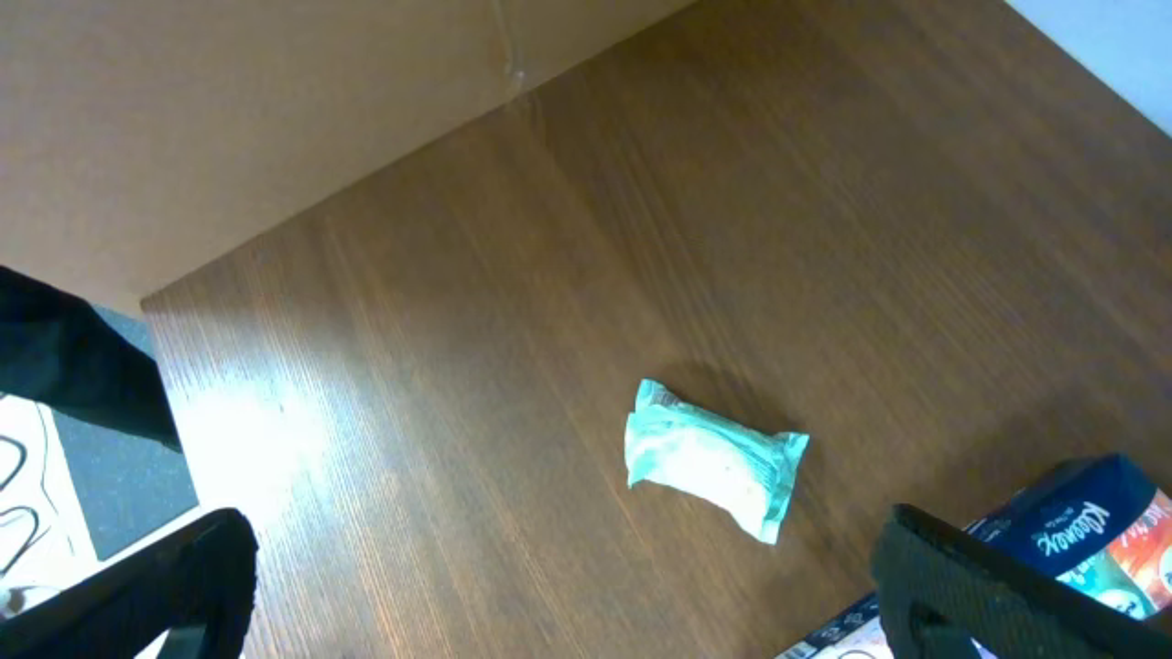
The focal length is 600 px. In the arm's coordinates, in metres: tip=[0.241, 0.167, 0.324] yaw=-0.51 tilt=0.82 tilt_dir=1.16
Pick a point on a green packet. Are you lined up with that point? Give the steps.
Green packet: at (698, 454)
Going straight down, the gripper lands at: (632, 551)
Gap right in the picture ≈ 0.045 m
Gap up in the picture ≈ 0.059 m
Picture right, in the arm's axes = (cos(yaw), sin(yaw)) = (cos(-0.51), sin(-0.51)) = (0.873, -0.488)
Picture up, in the arm's axes = (-sin(yaw), cos(yaw)) = (0.488, 0.873)
Move = gap right × picture right + gap up × picture up = 0.045 × (0.873, -0.488) + 0.059 × (0.488, 0.873) = (0.068, 0.030) m
Goal = tip + move = (0.241, 0.167) + (0.068, 0.030) = (0.309, 0.197) m
Length of the move = √(0.068² + 0.030²) = 0.074 m
Lined up (within 0.02 m)? 0.074 ≥ 0.02, so no
